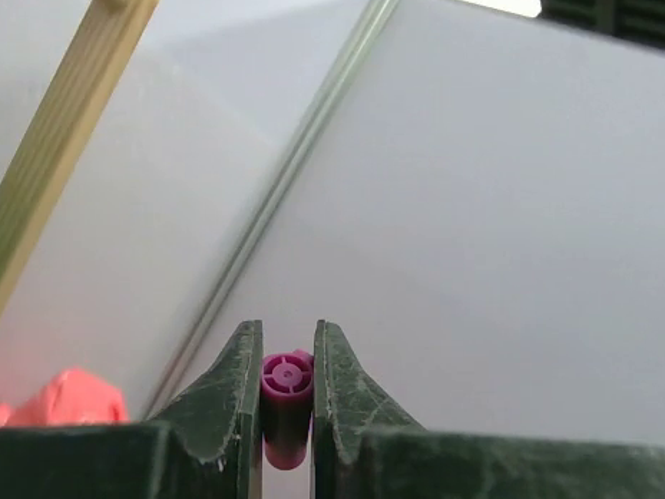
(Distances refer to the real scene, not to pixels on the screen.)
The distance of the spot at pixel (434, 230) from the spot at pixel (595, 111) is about 271 mm.
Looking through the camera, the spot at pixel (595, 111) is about 812 mm away.
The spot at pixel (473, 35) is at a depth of 912 mm.
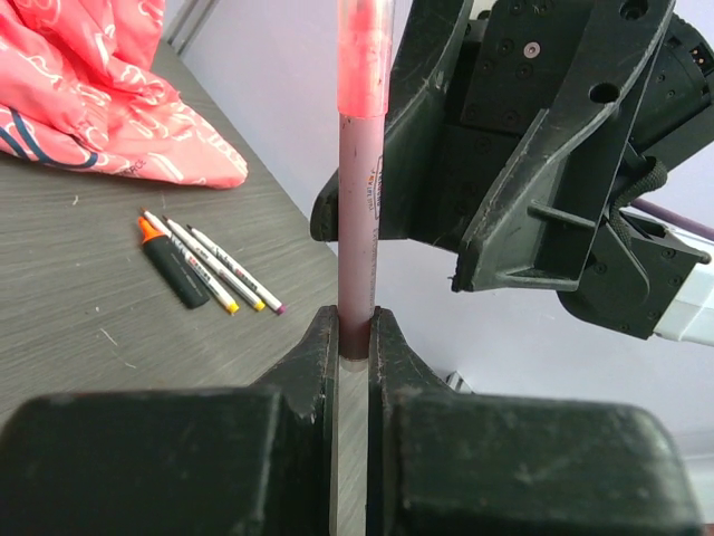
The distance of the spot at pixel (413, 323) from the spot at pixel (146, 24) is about 521 mm.
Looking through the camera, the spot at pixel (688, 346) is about 567 mm away.
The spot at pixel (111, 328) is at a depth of 325 mm.
